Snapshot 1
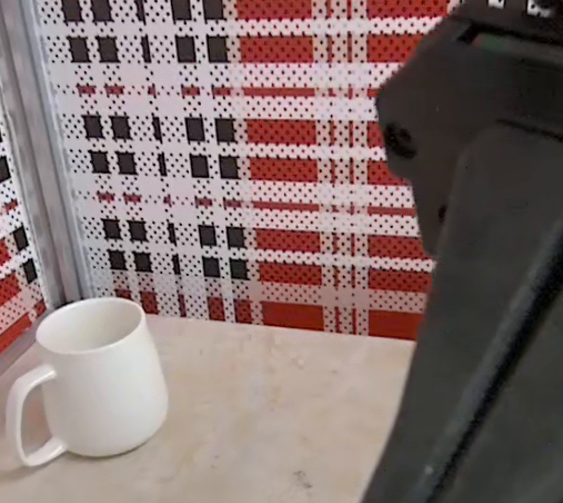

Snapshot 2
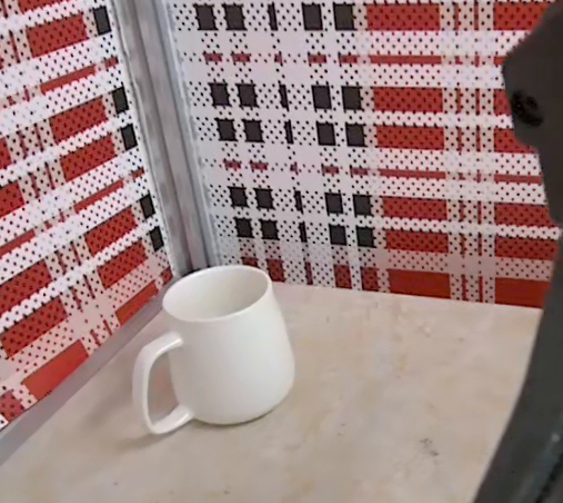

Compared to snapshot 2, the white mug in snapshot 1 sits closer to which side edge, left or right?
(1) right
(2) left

(2) left

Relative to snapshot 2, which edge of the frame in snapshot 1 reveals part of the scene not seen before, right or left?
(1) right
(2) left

(1) right

